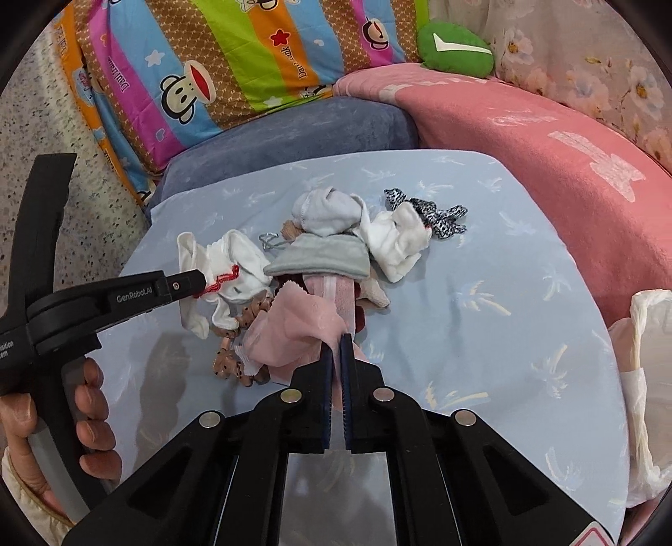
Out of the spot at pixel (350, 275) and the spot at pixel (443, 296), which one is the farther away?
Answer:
The spot at pixel (443, 296)
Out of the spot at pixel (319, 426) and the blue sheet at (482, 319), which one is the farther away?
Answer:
The blue sheet at (482, 319)
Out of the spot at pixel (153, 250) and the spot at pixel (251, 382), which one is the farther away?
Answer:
The spot at pixel (153, 250)
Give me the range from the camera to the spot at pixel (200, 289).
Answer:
176 mm
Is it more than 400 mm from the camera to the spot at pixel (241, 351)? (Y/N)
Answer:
N
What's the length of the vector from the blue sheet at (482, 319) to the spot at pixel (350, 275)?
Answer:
115 mm
